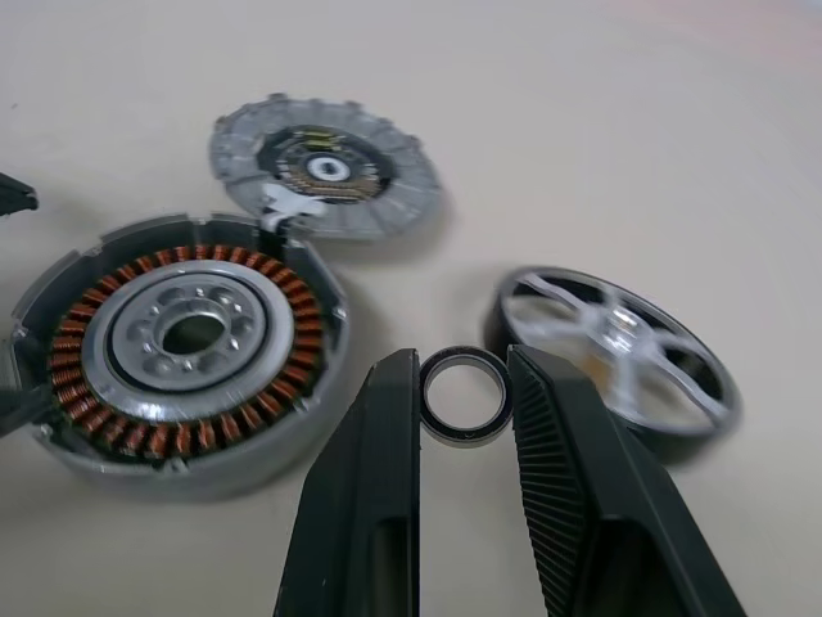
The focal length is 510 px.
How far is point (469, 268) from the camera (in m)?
0.208
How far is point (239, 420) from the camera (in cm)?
13.6
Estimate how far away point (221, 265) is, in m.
0.164
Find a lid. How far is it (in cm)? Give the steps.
Pixel: (332, 166)
Edges: (210, 154), (436, 182)
Size in the image = √((436 − 210)² + (182 − 154)²) = 228 px
Real size ≈ 8.8 cm
Distance = focal length × real size / size in the image = 510 × 8.8 / 228 = 19.7 cm
